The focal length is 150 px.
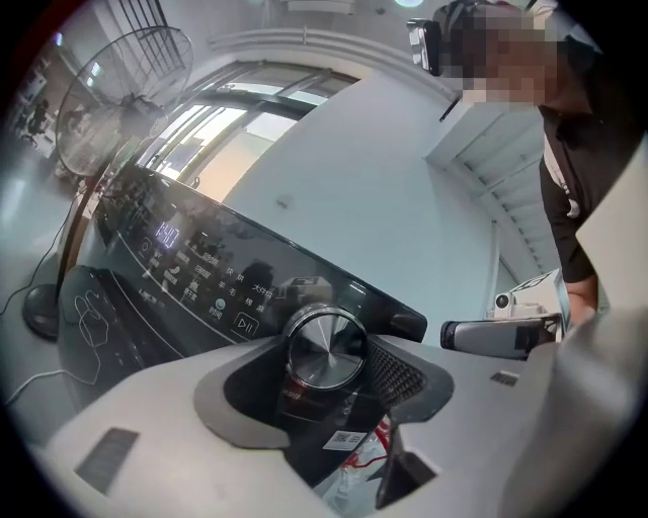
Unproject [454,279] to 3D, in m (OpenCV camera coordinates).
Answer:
(1.069, 0.158, 1.027)

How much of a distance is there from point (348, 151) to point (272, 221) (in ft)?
2.75

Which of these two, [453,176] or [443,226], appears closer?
[443,226]

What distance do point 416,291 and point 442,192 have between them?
3.269 feet

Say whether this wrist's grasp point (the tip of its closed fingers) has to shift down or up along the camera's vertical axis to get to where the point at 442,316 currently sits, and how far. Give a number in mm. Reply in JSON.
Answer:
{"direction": "down", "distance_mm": 378}

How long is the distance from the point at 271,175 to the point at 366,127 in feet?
3.39

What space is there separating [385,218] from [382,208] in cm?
7.2

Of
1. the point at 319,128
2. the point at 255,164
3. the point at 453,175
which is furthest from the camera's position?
the point at 453,175

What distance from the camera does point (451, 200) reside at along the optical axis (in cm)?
115.3

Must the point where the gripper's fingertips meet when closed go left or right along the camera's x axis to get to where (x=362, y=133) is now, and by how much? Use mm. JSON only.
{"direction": "right", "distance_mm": 348}

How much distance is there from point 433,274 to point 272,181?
1351 millimetres

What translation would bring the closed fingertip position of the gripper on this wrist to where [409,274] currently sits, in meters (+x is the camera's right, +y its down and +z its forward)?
(0.586, 0.045, 0.866)

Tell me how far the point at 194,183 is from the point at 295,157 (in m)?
0.82

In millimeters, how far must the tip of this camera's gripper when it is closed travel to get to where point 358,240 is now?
901

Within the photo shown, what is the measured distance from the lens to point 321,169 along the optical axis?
39.93 inches

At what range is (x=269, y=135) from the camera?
148.5 cm

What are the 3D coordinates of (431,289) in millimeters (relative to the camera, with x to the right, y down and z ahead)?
(799, 218, 985)

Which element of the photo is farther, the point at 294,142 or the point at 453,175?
the point at 453,175

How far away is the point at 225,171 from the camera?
1.33m

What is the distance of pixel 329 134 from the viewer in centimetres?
108.5

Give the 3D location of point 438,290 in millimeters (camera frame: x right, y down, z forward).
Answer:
(875, 232, 992)

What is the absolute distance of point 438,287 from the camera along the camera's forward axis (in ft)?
3.27

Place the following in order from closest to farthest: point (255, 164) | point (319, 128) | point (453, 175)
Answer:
1. point (255, 164)
2. point (319, 128)
3. point (453, 175)

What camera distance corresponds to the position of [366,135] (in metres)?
1.13

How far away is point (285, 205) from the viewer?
940 millimetres

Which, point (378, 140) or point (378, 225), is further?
point (378, 140)

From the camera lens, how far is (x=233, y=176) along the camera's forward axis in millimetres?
1326
